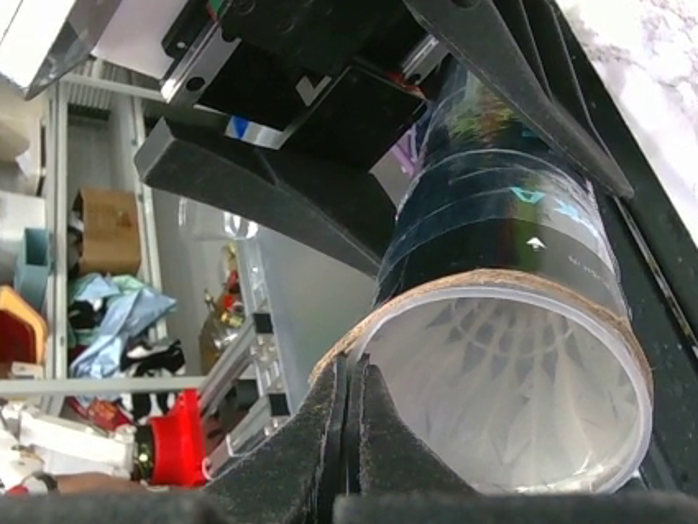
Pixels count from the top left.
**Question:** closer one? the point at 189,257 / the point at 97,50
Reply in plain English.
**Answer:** The point at 97,50 is nearer.

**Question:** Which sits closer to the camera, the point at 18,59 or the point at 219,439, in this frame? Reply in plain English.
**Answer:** The point at 18,59 is nearer.

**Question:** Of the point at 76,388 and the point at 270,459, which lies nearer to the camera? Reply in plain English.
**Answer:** It's the point at 270,459.

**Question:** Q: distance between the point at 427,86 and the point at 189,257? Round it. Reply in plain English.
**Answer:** Estimated: 2.45 m.

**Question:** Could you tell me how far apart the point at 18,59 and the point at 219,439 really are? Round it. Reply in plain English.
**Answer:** Somewhere around 0.91 m.

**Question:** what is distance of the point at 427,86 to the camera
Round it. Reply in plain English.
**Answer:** Around 0.25 m.

